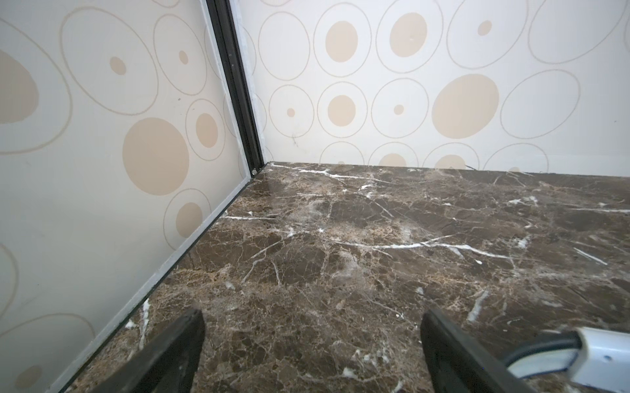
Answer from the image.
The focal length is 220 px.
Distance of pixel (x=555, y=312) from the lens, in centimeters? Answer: 19.9 cm or so.
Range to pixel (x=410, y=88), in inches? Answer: Depth: 16.0 in.
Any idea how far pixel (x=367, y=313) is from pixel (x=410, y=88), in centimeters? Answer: roughly 37.1 cm
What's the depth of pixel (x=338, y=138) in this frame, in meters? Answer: That's 0.483 m.
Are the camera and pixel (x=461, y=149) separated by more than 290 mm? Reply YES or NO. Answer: YES.
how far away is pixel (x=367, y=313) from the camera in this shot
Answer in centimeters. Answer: 21.4 cm from the camera.
